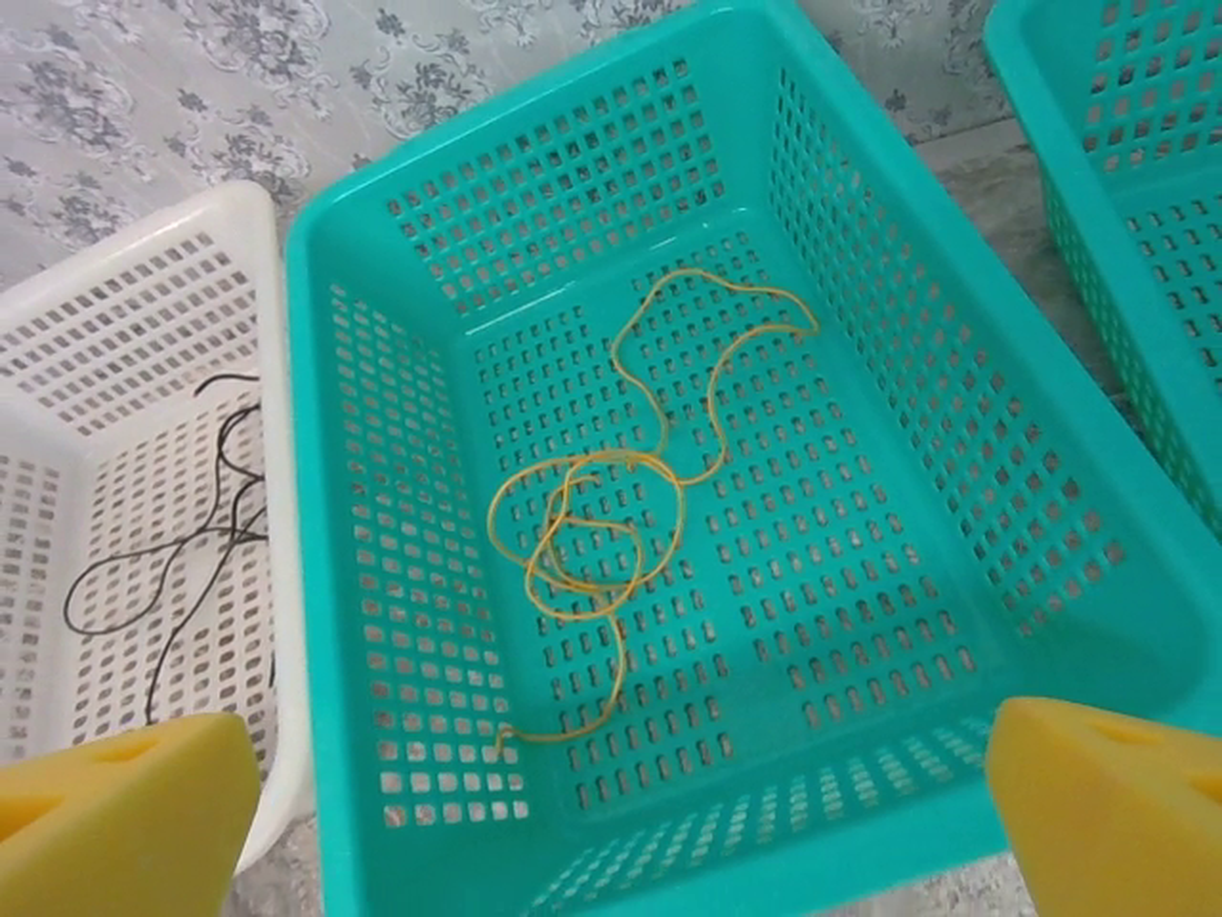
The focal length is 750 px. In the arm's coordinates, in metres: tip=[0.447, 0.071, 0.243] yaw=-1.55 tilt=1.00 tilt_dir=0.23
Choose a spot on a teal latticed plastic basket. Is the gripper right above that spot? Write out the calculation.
Teal latticed plastic basket: pixel (936, 533)
Where the gripper would land: (775, 821)
Offset right in the picture ≈ 0.068 m
Offset up in the picture ≈ 0.110 m
Picture right, in the arm's axes = (cos(yaw), sin(yaw)) = (cos(-1.55), sin(-1.55)) = (0.021, -1.000)
Picture up, in the arm's axes = (-sin(yaw), cos(yaw)) = (1.000, 0.021)
Move = offset right · picture right + offset up · picture up = 0.068 · (0.021, -1.000) + 0.110 · (1.000, 0.021) = (0.111, -0.066) m
Goal = tip + move = (0.447, 0.071) + (0.111, -0.066) = (0.558, 0.005) m
Distance to move = √(0.111² + (-0.066)²) = 0.129 m
Lined up (within 0.02 m)? 0.129 ≥ 0.02, so no
